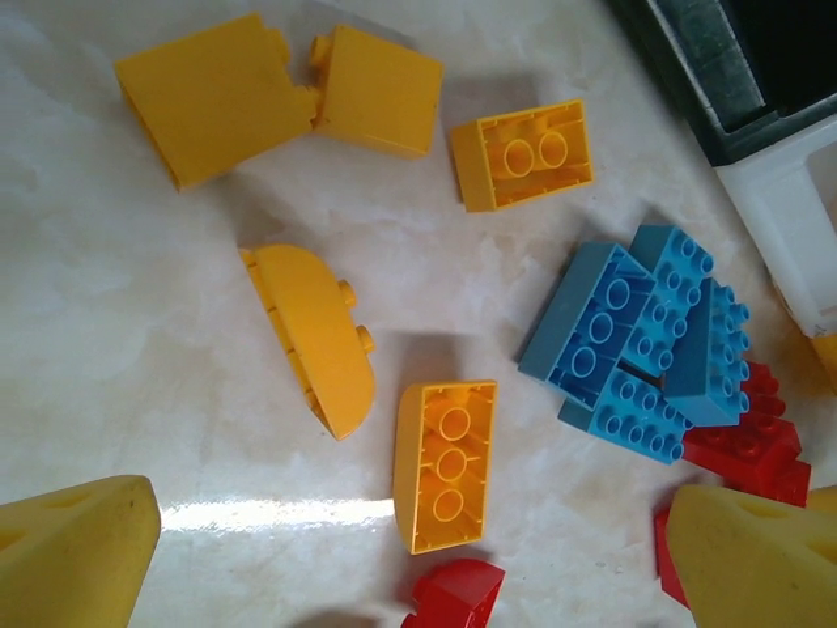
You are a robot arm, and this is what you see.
As seen in the photo, from the orange three-stud brick at (x=446, y=465) the gripper is off to the left.
Carrying the orange three-stud brick at (x=446, y=465) to the curved orange brick at (x=315, y=339) means a horizontal move to the left in the frame.
Toward the curved orange brick at (x=315, y=339), the orange three-stud brick at (x=446, y=465) must move in the image in this vertical direction: up.
